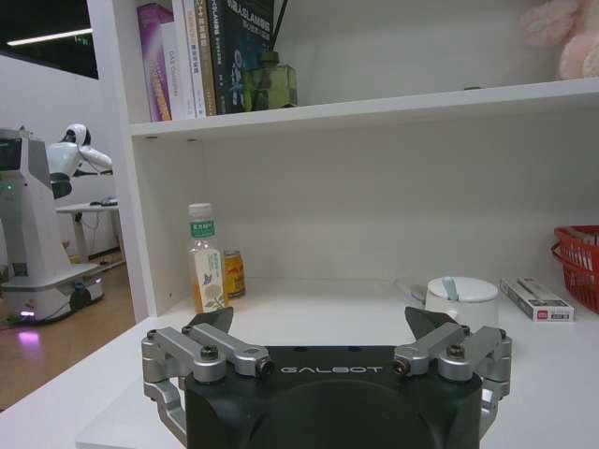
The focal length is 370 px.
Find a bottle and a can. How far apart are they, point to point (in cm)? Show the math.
Bottle: pixel (209, 295), depth ≈ 64.6 cm
Can: pixel (234, 264), depth ≈ 72.8 cm
Difference in the image plane ≈ 5.5 cm
Depth difference = 72.8 - 64.6 = 8.2 cm
Total distance = sqrt(difference in the image plane^2 + depth difference^2) = sqrt(5.5^2 + 8.2^2) = 9.9 cm
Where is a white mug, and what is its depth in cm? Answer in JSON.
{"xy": [474, 311], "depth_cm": 43.5}
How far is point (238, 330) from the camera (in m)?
0.601
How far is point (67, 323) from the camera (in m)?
2.538
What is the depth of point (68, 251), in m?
3.733
